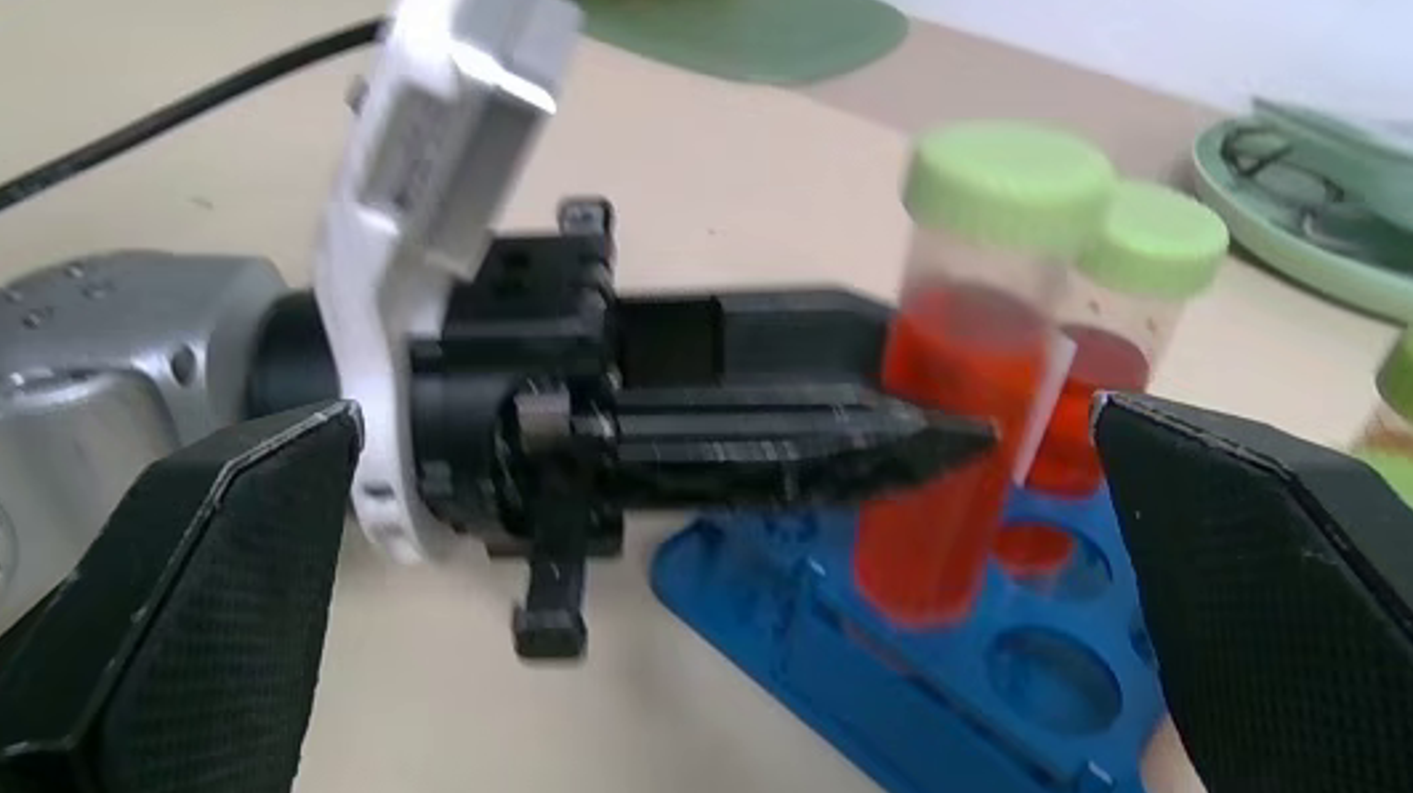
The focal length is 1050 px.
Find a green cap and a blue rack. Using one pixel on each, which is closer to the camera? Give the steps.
Green cap: pixel (988, 179), depth: about 16.7 cm
Blue rack: pixel (1004, 725), depth: about 20.3 cm
Comparison: 16.7 < 20.3
Closer to the camera: green cap
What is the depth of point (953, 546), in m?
0.207
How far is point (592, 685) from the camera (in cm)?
25.9
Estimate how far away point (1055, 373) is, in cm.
19.4
